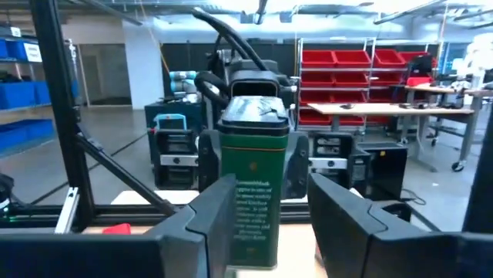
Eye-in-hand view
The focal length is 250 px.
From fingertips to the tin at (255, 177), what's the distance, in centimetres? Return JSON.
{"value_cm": 0.8}

